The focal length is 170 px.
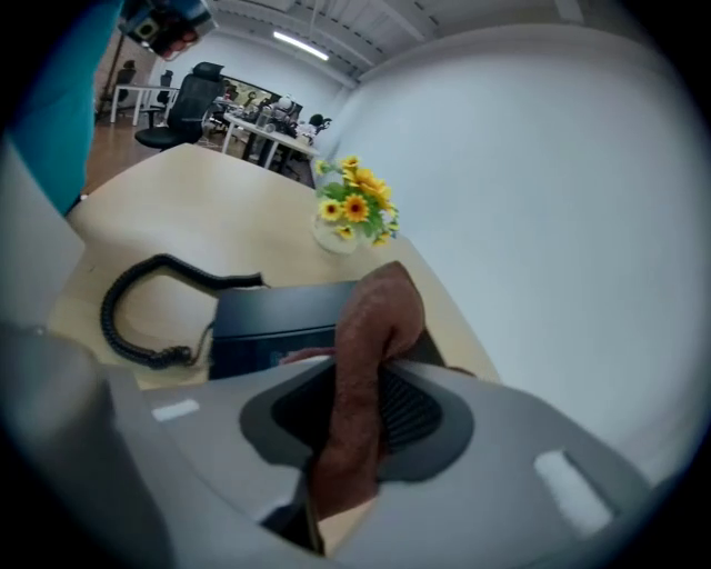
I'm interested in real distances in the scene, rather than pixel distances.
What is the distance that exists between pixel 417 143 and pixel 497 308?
1.164 meters

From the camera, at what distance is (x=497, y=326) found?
0.441 metres

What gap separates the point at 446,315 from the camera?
460mm

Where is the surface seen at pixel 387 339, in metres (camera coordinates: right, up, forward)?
(0.021, -0.040, 0.106)

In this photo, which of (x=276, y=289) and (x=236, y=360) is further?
(x=276, y=289)

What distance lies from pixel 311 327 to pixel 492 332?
59.7 centimetres

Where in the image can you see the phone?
[279,317]

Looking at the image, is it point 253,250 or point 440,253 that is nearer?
point 253,250

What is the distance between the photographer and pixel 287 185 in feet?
1.465

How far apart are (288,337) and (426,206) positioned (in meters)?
0.917

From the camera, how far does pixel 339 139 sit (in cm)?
247.8

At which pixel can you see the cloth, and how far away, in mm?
[377, 323], 104 mm

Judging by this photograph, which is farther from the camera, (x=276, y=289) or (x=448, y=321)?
(x=448, y=321)

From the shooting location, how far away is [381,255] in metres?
0.477

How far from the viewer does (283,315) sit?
134 millimetres

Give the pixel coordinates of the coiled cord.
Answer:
[109,313]

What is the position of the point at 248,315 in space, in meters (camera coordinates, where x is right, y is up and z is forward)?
(-0.092, -0.031, 0.126)

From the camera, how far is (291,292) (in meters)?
0.149

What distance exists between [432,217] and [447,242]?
6.87 inches

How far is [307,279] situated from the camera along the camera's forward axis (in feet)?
0.813
